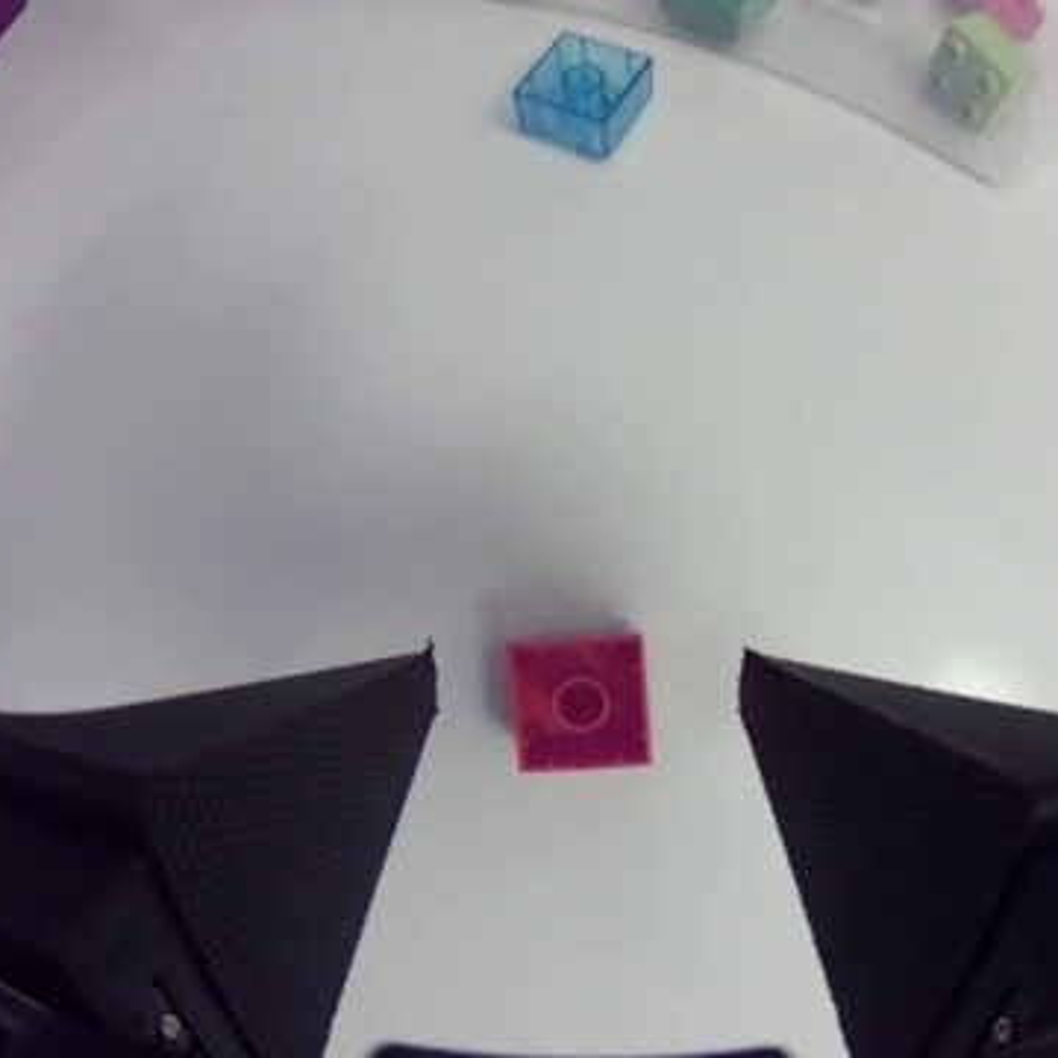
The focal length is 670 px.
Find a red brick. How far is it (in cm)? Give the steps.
Pixel: (577, 706)
Endpoints: (512, 707), (644, 697)
Span in pixels = sqrt((644 - 512)**2 + (707 - 697)**2) = 132 px
True span ~ 3.1 cm
Distance = focal length * true span / span in pixels = 670 * 3.1 / 132 = 15.7 cm
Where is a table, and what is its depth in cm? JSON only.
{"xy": [1009, 442], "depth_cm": 17.3}
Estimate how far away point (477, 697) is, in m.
0.17
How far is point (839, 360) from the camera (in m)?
0.18
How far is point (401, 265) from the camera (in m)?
0.19
